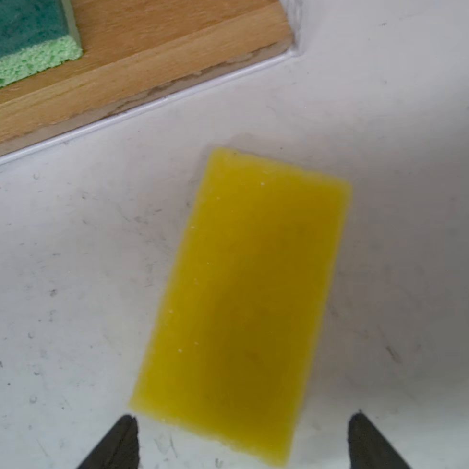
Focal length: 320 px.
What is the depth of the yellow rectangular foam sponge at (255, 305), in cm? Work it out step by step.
Real size: about 7.1 cm
Opposite edges: (169, 279), (320, 326)
Apparent size = sqrt((320 - 169)^2 + (326 - 279)^2) = 158 px
Distance = focal length * real size / apparent size = 320 * 7.1 / 158 = 14.4 cm
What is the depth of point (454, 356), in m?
0.145
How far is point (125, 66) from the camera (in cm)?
17.2
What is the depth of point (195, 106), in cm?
18.0
